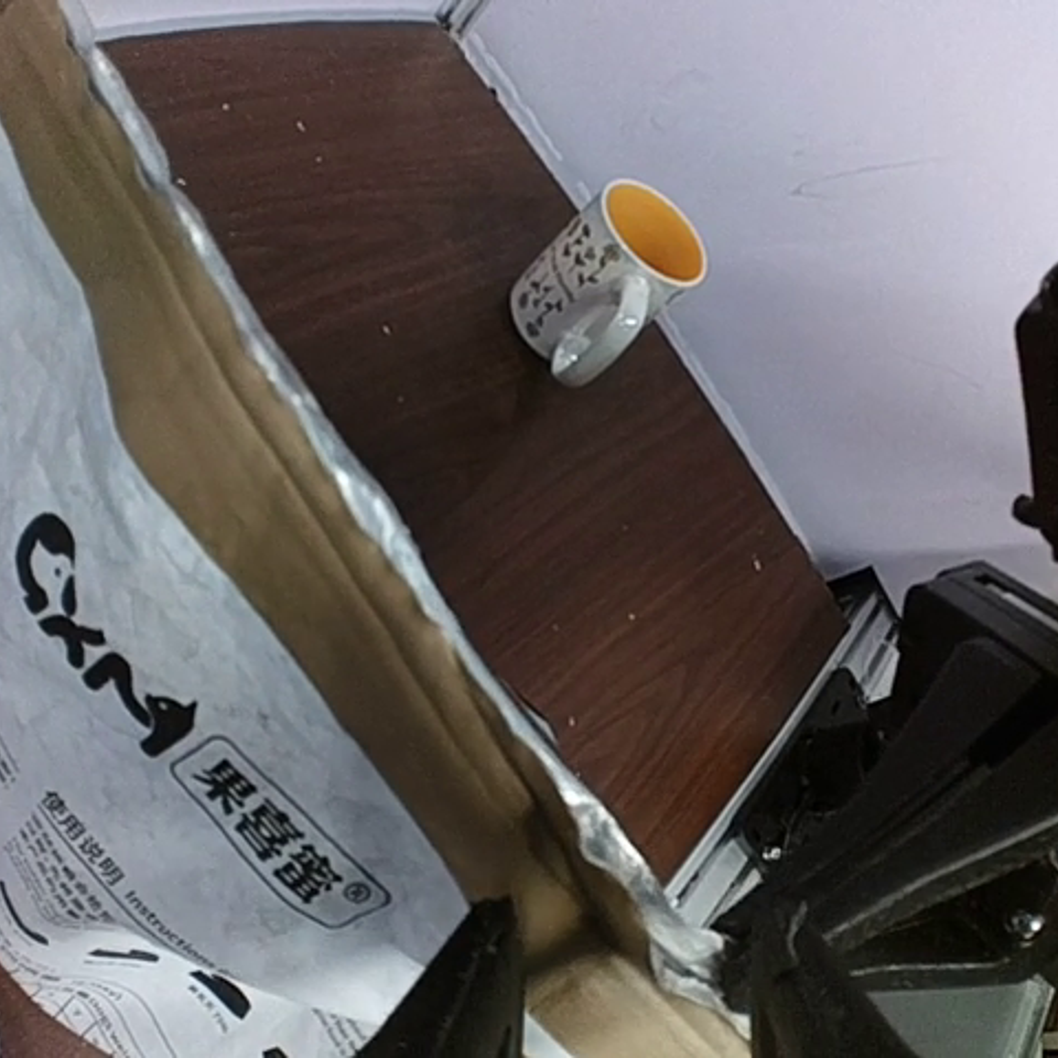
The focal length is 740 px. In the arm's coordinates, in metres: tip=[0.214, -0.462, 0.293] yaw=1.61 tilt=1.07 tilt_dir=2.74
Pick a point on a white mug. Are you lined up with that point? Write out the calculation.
White mug: pixel (627, 254)
Where the gripper would land if lowered vertically: (622, 935)
Error right in the picture ≈ 0.105 m
Error up in the picture ≈ 0.358 m
Picture right, in the arm's axes = (cos(yaw), sin(yaw)) = (cos(1.61), sin(1.61)) = (-0.039, 0.999)
Picture up, in the arm's axes = (-sin(yaw), cos(yaw)) = (-0.999, -0.039)
Move = error right × picture right + error up × picture up = 0.105 × (-0.039, 0.999) + 0.358 × (-0.999, -0.039) = (-0.362, 0.091) m
New position = tip + move = (0.214, -0.462) + (-0.362, 0.091) = (-0.148, -0.371) m
Length of the move = √((-0.362)² + 0.091²) = 0.373 m
Lined up (within 0.02 m)? 0.373 ≥ 0.02, so no
